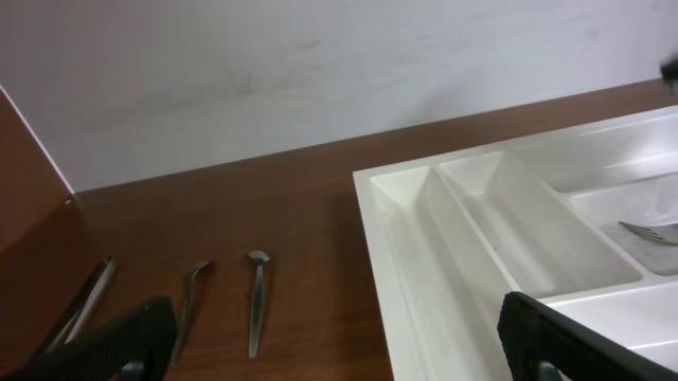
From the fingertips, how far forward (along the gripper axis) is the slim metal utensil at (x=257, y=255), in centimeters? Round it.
About 25 centimeters

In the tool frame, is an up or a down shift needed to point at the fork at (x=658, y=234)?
Down

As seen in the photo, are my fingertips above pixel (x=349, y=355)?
Yep

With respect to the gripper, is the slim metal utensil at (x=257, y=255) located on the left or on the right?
Left

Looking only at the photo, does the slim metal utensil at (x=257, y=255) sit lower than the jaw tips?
Nope

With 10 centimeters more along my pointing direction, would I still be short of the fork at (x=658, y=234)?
Yep

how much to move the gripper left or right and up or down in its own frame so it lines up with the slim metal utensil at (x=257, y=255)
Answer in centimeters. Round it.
9 centimeters to the left; 17 centimeters down

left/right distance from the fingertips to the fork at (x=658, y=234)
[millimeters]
286 millimeters to the right

